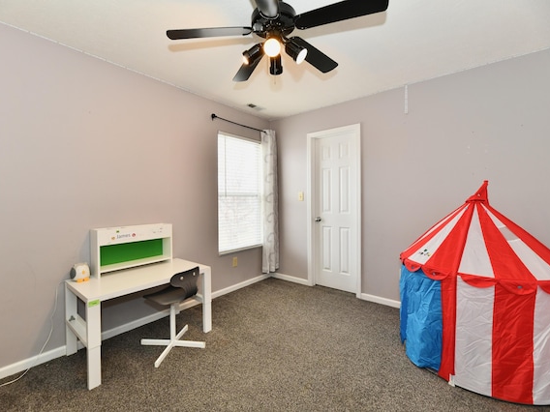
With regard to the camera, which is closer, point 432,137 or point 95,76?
point 95,76

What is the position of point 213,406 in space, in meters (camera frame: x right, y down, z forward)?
(-0.40, 1.29, 1.70)

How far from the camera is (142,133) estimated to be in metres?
2.76

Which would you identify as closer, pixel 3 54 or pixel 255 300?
pixel 3 54

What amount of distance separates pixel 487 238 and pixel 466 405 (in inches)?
44.0

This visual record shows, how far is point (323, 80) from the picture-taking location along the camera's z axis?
2949 millimetres

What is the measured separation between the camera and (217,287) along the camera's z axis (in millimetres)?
3547

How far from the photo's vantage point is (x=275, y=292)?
3716mm

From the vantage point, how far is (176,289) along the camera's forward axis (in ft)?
8.00

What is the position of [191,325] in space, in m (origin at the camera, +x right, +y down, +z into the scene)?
(-0.88, 1.25, 2.75)

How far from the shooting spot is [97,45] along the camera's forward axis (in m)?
2.24

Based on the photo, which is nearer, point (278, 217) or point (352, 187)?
point (352, 187)

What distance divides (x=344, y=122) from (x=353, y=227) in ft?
4.74

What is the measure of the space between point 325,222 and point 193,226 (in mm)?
1911

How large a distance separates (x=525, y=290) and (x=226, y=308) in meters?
2.70

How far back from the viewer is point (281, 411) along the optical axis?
1.67 m

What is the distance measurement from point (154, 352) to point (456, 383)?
2.35 metres

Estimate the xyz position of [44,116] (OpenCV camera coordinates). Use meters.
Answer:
(-1.89, -0.73, 2.13)

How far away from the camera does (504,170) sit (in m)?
2.63

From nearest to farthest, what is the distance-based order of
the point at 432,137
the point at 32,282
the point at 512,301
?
1. the point at 512,301
2. the point at 32,282
3. the point at 432,137

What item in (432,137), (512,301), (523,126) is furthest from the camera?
(432,137)

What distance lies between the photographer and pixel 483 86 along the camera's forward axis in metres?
2.69

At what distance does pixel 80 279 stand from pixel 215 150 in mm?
2050
